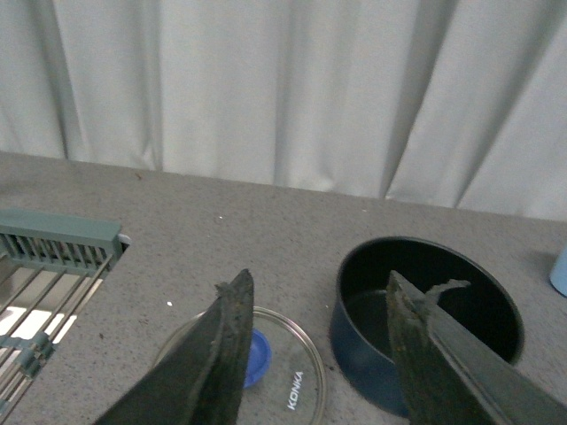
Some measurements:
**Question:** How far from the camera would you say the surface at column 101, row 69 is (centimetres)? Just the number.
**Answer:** 53.5

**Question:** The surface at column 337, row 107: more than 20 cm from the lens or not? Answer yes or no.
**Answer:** yes

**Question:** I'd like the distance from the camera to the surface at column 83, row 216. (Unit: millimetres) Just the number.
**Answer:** 531

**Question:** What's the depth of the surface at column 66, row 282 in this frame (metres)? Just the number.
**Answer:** 0.521

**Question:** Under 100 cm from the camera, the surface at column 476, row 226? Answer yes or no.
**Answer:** yes

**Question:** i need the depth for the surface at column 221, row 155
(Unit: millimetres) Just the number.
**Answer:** 607

